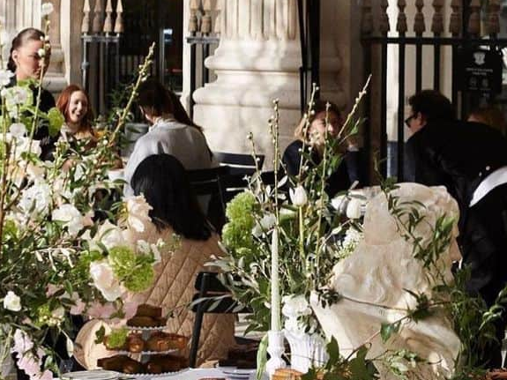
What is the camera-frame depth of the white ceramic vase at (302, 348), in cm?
403.1
